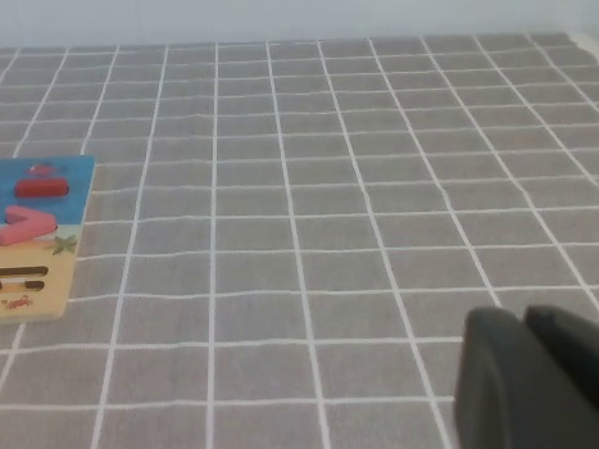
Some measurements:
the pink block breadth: 28 mm
